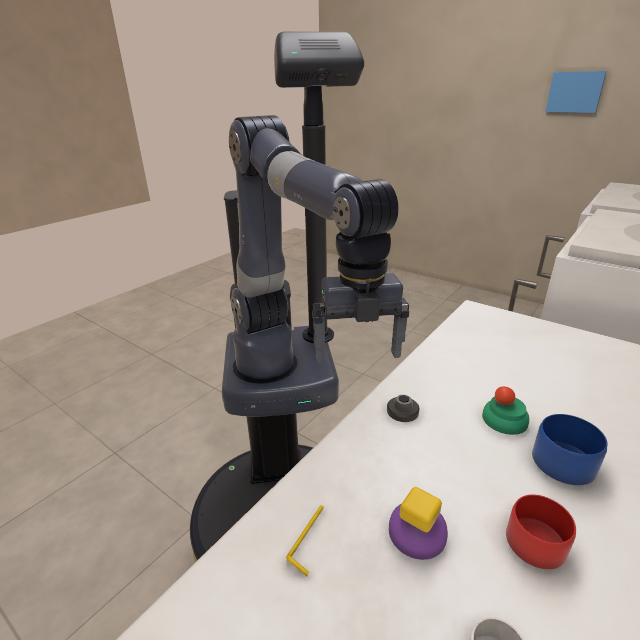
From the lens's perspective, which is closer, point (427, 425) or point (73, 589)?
point (427, 425)

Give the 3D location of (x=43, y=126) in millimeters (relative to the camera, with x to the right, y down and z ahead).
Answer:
(-3225, -2257, 5078)

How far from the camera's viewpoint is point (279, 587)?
682mm

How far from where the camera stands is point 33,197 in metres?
5.198

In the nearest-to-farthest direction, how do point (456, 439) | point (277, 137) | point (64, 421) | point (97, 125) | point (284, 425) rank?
point (277, 137), point (456, 439), point (284, 425), point (64, 421), point (97, 125)

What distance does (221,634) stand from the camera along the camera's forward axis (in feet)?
2.053

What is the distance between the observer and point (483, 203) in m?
3.242

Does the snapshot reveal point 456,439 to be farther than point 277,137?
Yes

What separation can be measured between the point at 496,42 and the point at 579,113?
700 mm

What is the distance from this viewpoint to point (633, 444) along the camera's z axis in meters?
0.934

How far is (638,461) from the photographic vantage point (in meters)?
0.892

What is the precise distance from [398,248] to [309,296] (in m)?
2.828

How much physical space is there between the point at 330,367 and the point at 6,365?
2.515 meters

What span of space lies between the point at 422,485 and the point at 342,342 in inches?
78.70

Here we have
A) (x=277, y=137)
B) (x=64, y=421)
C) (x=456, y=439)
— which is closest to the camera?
(x=277, y=137)

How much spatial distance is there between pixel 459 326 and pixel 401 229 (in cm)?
249.6

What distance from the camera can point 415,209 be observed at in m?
3.591

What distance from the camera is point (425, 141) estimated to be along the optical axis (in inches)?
130.79

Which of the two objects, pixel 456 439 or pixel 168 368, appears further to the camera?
pixel 168 368

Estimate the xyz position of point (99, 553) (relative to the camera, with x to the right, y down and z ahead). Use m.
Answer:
(-0.804, 0.851, 1.587)

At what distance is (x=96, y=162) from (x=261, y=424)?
5.569 meters

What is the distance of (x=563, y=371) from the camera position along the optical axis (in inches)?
46.04

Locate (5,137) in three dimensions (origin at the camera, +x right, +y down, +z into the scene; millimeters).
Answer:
(-3481, -2020, 4819)
